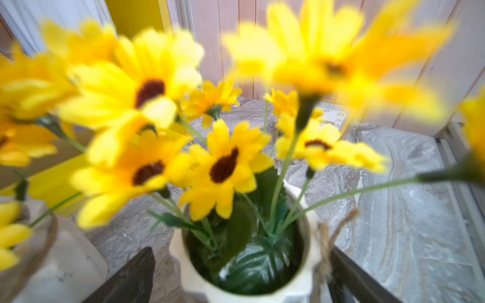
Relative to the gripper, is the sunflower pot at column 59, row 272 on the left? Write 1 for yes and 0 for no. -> 1
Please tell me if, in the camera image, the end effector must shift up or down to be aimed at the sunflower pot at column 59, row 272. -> down
